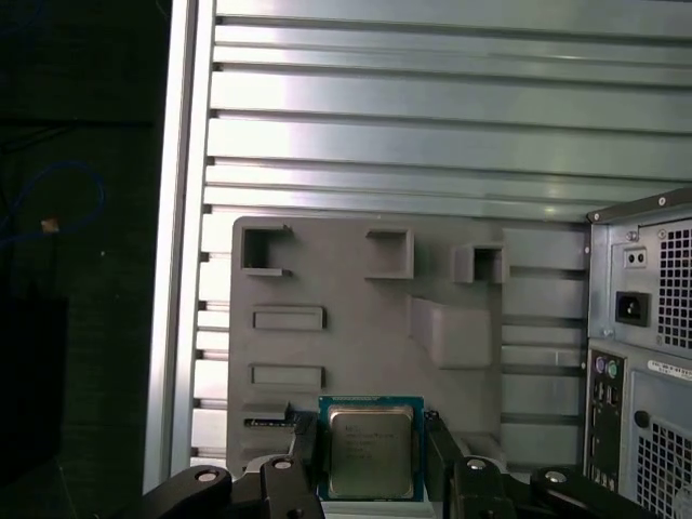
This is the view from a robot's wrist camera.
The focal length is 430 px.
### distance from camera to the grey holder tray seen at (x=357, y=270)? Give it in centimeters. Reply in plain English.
Approximately 34.3 cm.

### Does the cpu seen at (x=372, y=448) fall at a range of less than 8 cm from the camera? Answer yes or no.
No.

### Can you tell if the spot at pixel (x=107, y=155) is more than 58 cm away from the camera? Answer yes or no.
Yes.

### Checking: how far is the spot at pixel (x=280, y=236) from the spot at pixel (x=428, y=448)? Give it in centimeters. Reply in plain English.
23.7 cm

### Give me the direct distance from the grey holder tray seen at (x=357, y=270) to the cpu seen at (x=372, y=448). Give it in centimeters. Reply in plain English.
approx 20.4 cm

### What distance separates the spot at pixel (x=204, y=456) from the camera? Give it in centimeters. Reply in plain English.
I'd estimate 34.6 cm.

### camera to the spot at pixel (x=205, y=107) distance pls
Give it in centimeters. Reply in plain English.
About 35.4 cm.

